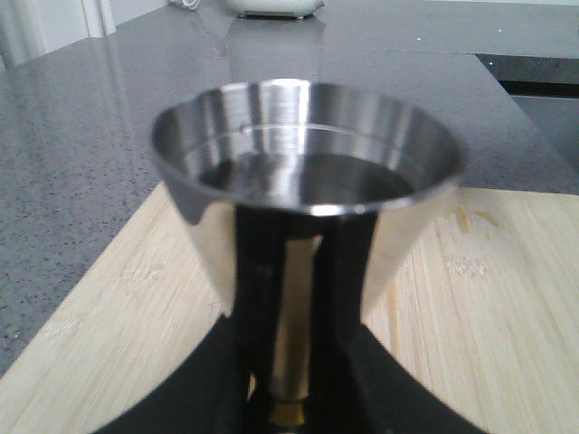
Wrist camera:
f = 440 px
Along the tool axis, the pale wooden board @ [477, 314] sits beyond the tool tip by 7.0 cm.
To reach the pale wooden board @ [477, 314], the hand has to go right.
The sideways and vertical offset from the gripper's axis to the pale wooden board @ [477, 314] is 8.4 cm right and 4.6 cm down.
